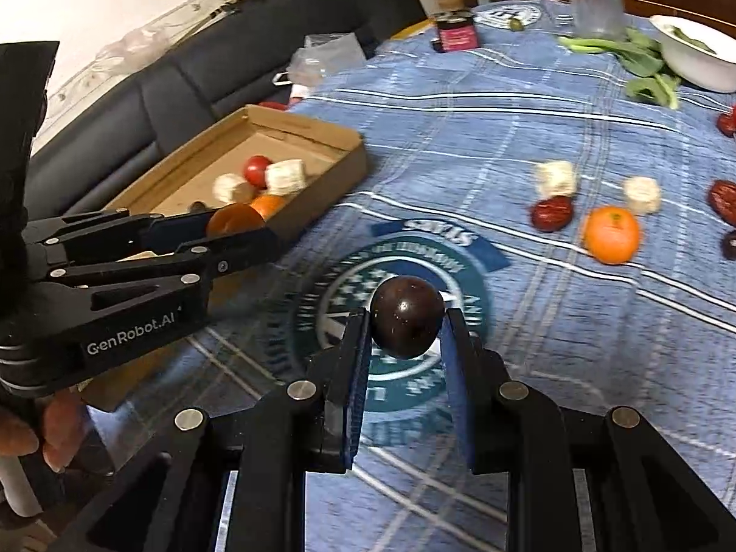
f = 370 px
Query: In relation to the dark round fruit at (405, 307), is the tomato at (256, 165) right or left in the image?
Result: left
Query: Would carrying the large orange at (611, 233) to the tomato at (256, 165) move it farther from the camera or closer to the camera?
Result: farther
Query: Toward the tomato at (256, 165): must the large orange at (611, 233) shift left or right in the frame?
Result: left
Query: Based on the image, is the dark round fruit at (405, 307) more than 10 millimetres across? Yes or no?
Result: yes
Query: For moving the tomato at (256, 165) to the dark round fruit at (405, 307), state the direction in the image: up or down.
Result: down
Query: which direction in depth does the tomato at (256, 165) travel to get to the dark round fruit at (405, 307): farther from the camera or closer to it?
Result: closer
